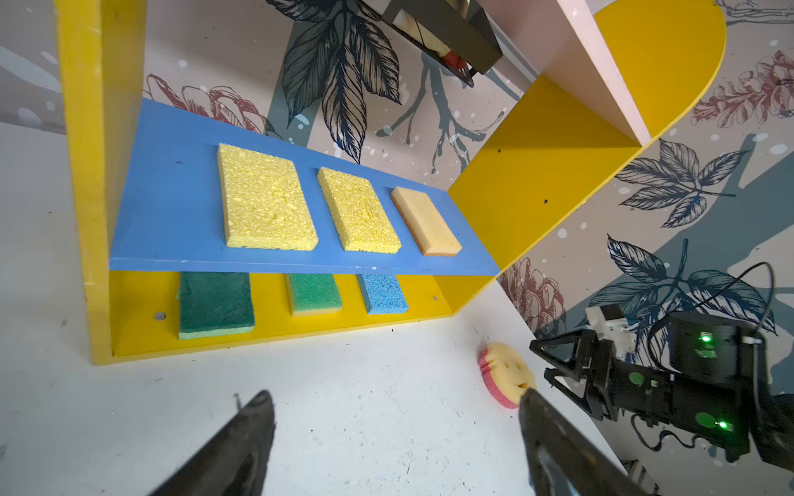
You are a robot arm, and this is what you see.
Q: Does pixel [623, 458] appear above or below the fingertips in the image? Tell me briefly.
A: Pixel [623, 458] appears below the fingertips in the image.
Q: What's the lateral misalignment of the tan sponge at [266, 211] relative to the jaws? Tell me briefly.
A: About 120 mm left.
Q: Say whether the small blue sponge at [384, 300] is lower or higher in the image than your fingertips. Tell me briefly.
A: In the image, the small blue sponge at [384, 300] appears higher than the fingertips.
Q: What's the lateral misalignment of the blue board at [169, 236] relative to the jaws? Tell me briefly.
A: About 170 mm left.
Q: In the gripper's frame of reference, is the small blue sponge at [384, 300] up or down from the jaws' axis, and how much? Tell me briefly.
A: Shift 201 mm down.
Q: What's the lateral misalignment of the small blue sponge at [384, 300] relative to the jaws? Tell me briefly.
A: About 17 mm left.
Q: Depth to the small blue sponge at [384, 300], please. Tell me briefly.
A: I'd say 462 mm.
